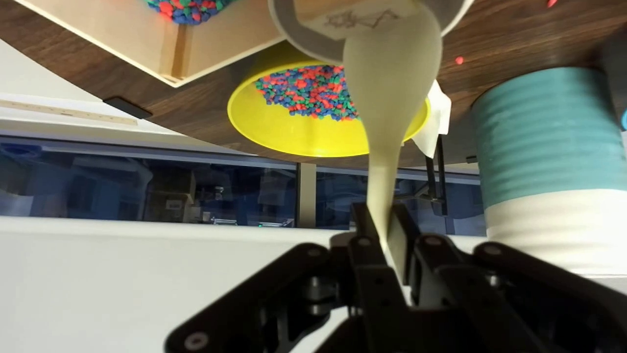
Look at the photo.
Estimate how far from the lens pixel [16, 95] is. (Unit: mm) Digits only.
833
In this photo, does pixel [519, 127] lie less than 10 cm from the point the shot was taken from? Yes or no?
no
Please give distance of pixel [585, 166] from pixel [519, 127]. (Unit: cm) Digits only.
6.2
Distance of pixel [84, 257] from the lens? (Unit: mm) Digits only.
750
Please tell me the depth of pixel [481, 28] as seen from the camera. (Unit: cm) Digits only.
29.3
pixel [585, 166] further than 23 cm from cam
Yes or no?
yes
